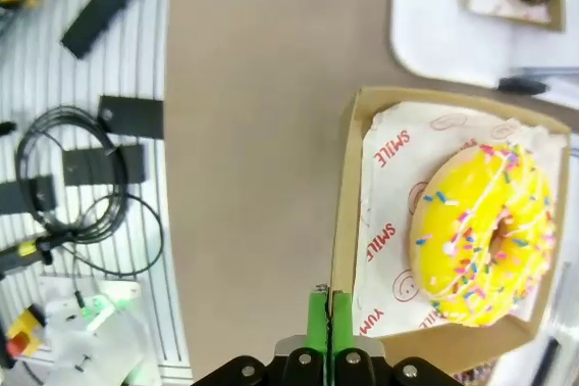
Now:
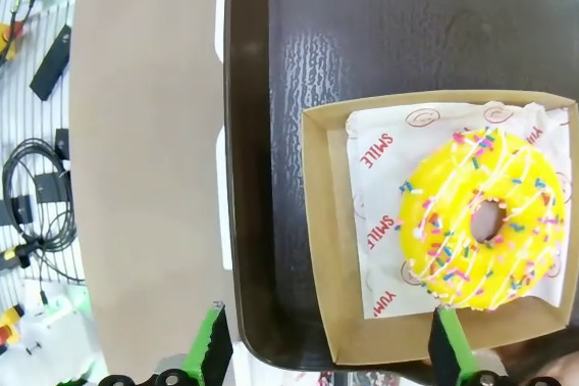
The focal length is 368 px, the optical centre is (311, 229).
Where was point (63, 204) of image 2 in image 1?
[105, 187]
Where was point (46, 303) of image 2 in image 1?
[83, 305]
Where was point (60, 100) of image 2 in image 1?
[103, 60]
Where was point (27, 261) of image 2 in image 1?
[49, 256]
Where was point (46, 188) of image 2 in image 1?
[80, 167]
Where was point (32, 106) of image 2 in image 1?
[59, 66]
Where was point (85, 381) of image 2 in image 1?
[127, 385]
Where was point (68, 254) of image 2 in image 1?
[108, 246]
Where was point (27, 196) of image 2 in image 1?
[48, 177]
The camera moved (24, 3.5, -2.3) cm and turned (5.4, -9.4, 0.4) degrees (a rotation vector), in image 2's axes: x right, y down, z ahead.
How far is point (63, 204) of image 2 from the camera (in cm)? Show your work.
Same point in image 1: (105, 187)
Lens distortion: too large to triangulate
Depth ~ 60.2 cm
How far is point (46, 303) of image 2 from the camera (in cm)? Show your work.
Same point in image 1: (83, 305)
Lens distortion: too large to triangulate
Depth ~ 60.3 cm
